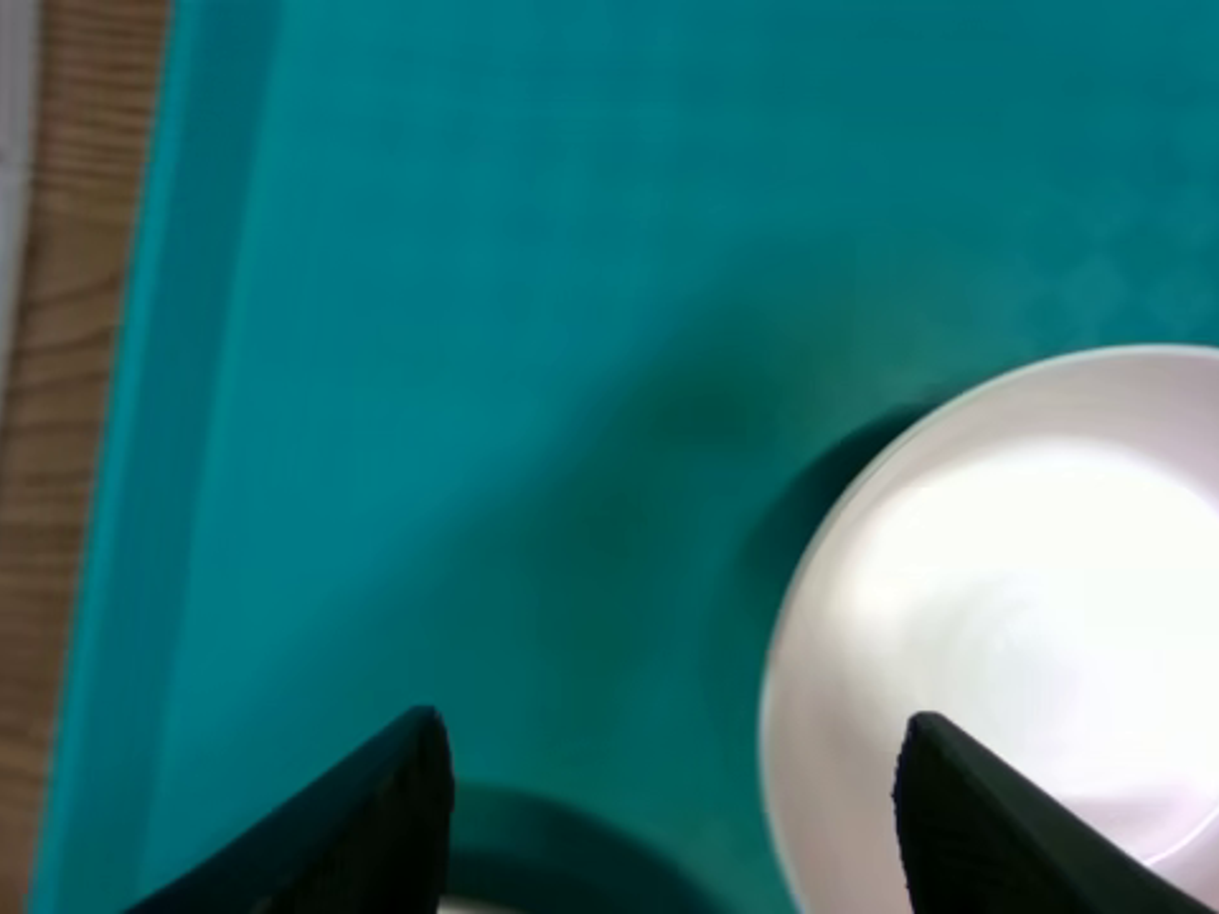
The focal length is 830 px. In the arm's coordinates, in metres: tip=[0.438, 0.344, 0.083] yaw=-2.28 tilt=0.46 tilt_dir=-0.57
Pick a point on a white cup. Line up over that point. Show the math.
White cup: at (1149, 562)
Where the gripper would land: (699, 626)
Offset right in the picture ≈ 0.091 m
Offset up in the picture ≈ 0.016 m
Picture right, in the arm's axes = (cos(yaw), sin(yaw)) = (cos(-2.28), sin(-2.28)) = (-0.651, -0.759)
Picture up, in the arm's axes = (-sin(yaw), cos(yaw)) = (0.759, -0.651)
Move = offset right * picture right + offset up * picture up = 0.091 * (-0.651, -0.759) + 0.016 * (0.759, -0.651) = (-0.047, -0.079) m
Target = tip + move = (0.438, 0.344) + (-0.047, -0.079) = (0.391, 0.265) m
Length of the move = sqrt((-0.047)^2 + (-0.079)^2) = 0.092 m
Already lined up (within 0.02 m)? 0.092 >= 0.02, so no
